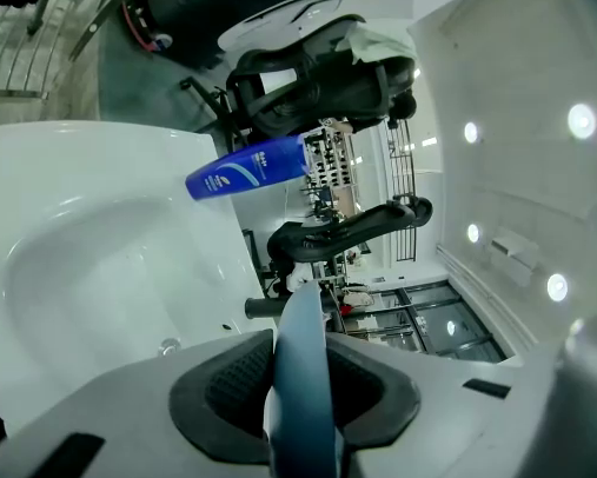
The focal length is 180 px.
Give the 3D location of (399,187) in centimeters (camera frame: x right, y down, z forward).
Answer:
(333.2, -170.1, 536.6)

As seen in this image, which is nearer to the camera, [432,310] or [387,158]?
[432,310]

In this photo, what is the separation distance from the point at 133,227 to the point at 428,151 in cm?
690.5

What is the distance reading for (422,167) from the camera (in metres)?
5.000

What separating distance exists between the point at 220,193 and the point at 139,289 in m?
0.166

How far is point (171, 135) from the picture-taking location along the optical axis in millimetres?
204

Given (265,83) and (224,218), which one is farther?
(265,83)

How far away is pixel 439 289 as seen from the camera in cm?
490.2

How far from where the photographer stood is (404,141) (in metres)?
4.858

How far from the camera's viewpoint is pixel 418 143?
475.0 cm

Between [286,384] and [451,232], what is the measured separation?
280.52 inches

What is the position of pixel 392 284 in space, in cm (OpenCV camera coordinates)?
(312.5, 147.2, 541.5)

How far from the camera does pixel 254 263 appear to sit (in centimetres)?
116.5

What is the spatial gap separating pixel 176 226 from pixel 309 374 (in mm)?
242

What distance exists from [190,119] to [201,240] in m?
1.030

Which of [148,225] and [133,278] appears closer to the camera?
[133,278]

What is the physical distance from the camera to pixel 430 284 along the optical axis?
5.182 metres

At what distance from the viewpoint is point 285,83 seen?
2.160ft

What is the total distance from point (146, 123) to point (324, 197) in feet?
14.230

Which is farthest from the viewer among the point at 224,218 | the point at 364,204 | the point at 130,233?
the point at 364,204

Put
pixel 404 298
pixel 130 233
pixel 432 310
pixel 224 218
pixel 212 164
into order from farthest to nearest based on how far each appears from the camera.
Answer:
pixel 404 298 > pixel 432 310 > pixel 224 218 > pixel 212 164 > pixel 130 233

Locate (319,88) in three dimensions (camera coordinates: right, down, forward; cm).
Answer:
(10.5, -69.7, 68.9)

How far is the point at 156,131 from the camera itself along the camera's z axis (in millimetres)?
177
